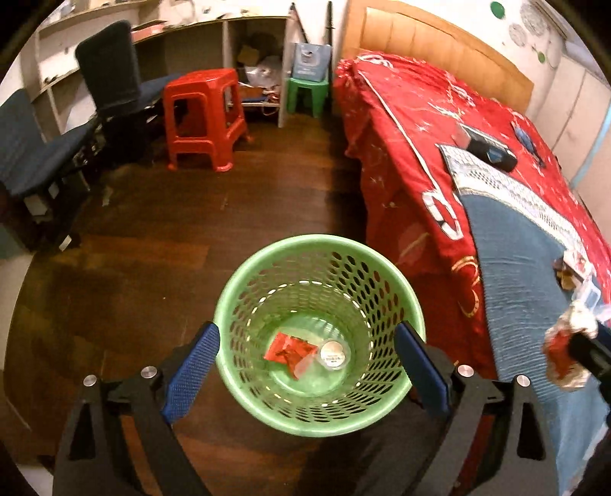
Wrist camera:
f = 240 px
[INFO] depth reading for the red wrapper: 17.9 in
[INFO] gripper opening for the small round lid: 2.2 in
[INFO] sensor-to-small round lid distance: 17.7 in
